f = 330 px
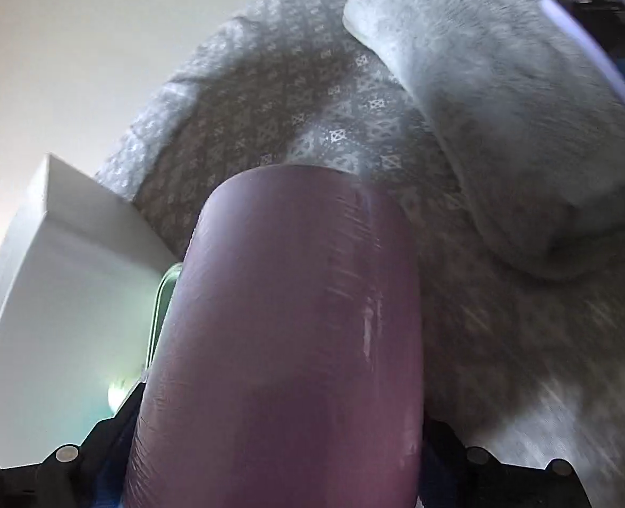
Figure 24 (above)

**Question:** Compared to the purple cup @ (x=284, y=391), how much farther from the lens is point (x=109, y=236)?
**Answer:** approx. 8.8 cm

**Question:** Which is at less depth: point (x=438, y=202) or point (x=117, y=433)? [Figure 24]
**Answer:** point (x=117, y=433)

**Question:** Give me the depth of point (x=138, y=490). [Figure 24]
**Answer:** approx. 5.4 cm

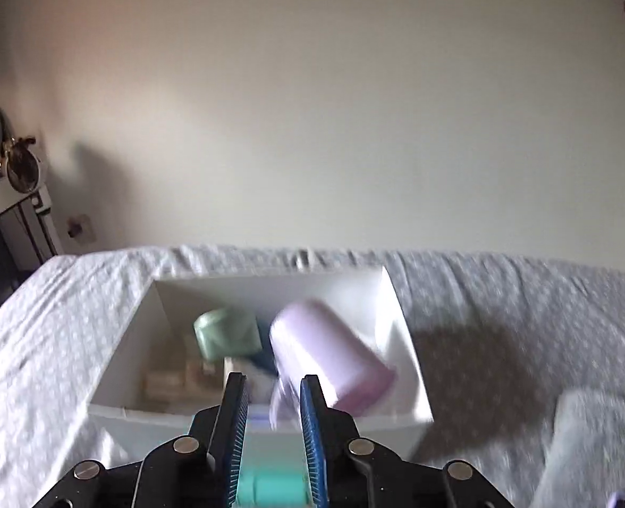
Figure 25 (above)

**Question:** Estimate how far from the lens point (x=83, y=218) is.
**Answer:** approx. 114.1 cm

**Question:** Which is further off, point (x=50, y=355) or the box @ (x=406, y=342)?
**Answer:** point (x=50, y=355)

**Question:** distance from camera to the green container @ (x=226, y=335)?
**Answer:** approx. 34.9 cm

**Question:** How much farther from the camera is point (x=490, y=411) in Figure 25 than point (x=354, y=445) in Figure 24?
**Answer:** 28.3 cm

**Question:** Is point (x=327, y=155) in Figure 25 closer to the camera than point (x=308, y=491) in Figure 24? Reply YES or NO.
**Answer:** NO

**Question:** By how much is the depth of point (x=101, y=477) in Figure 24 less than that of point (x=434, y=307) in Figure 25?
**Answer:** 45.4 cm

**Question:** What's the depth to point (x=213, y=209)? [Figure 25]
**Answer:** approx. 106.9 cm

